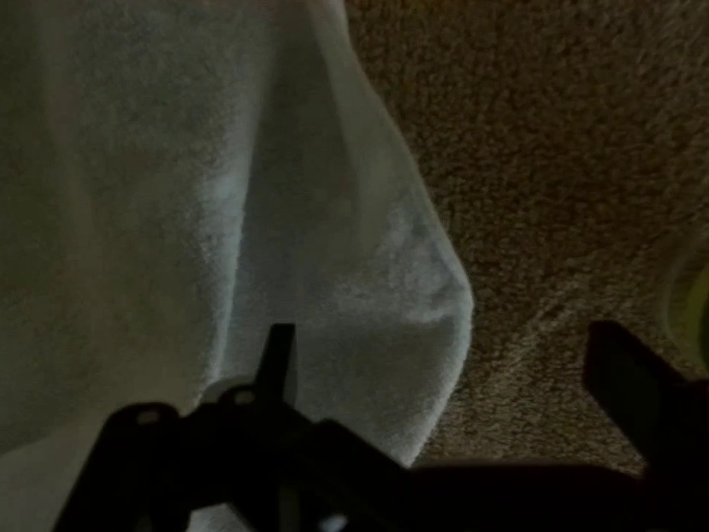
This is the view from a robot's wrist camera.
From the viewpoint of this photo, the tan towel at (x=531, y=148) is 7.5 inches away.
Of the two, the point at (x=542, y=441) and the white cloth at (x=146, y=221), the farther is the point at (x=542, y=441).
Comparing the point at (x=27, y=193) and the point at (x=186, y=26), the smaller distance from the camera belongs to the point at (x=186, y=26).
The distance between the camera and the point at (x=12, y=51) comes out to 6.8 inches.
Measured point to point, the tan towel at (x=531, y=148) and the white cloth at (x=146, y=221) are 5.2 inches apart.
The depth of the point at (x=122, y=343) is 7.4 inches.
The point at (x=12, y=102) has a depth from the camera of 7.0 inches.
